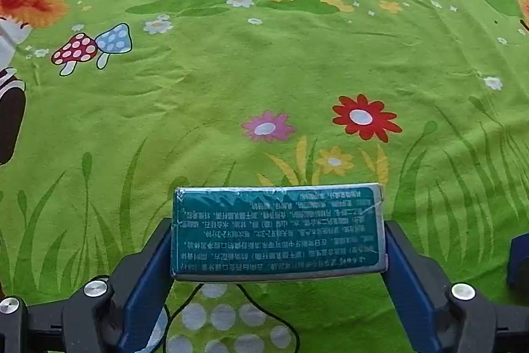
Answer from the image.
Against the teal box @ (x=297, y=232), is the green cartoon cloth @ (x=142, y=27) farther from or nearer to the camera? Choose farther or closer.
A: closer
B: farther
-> B
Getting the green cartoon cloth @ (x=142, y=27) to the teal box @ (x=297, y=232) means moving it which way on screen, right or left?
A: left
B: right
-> B
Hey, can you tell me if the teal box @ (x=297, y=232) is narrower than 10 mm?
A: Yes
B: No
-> B
